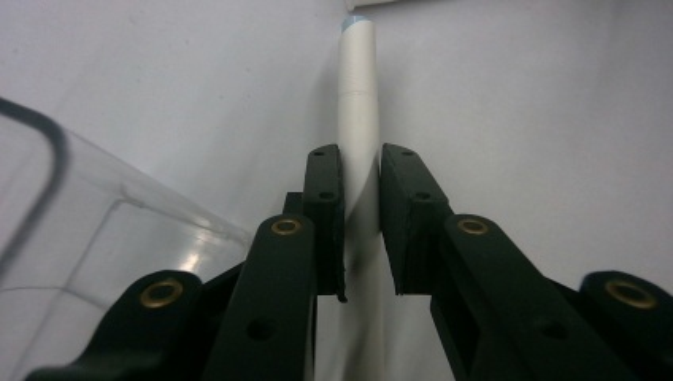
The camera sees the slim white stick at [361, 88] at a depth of 10.4 cm.
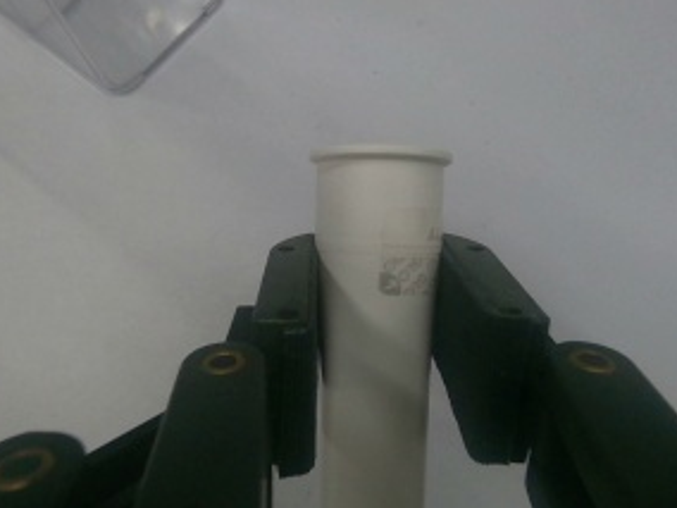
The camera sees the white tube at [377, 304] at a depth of 8.8 cm.
